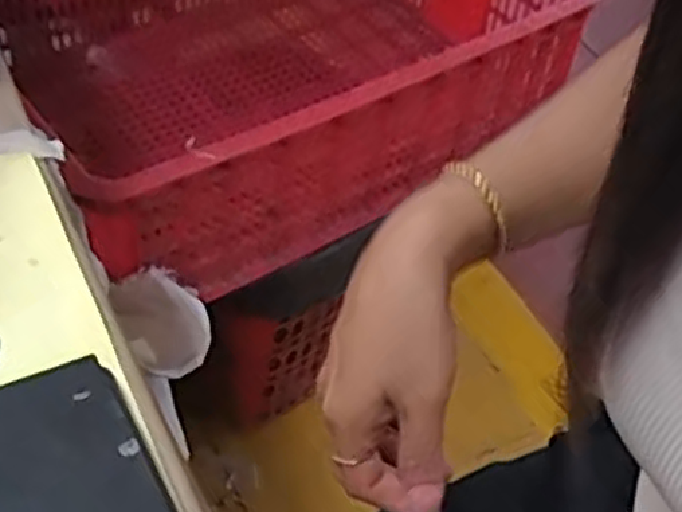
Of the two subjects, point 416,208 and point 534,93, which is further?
point 534,93

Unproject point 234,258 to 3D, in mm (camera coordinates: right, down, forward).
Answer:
(-100, 3, 900)

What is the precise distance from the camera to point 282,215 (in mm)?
907

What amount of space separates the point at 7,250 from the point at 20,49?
2.324ft

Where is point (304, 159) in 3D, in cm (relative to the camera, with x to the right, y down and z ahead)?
(-3.4, -8.9, 88.2)

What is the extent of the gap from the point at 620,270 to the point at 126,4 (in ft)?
3.160

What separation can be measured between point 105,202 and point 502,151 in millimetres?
386

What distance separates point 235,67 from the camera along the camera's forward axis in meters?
1.155

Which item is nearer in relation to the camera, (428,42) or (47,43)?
(47,43)

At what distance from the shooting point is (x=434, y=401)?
41.9 cm

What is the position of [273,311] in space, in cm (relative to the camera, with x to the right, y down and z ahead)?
(-7.4, 6.0, 104.5)

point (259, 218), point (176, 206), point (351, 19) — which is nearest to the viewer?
point (176, 206)

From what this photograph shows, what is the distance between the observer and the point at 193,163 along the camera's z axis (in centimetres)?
76.4

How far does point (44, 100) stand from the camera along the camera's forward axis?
1.103 metres

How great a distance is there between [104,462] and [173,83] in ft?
2.848

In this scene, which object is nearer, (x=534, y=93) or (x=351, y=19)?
(x=534, y=93)

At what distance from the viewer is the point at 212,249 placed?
0.874 metres

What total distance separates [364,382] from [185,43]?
853 millimetres

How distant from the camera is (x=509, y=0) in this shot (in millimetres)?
1117

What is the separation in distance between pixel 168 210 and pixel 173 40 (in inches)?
18.41

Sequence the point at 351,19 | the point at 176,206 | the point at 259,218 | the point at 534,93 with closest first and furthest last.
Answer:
the point at 176,206 < the point at 259,218 < the point at 534,93 < the point at 351,19

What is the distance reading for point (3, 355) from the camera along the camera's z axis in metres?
0.376

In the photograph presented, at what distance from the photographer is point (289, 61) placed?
116.2cm
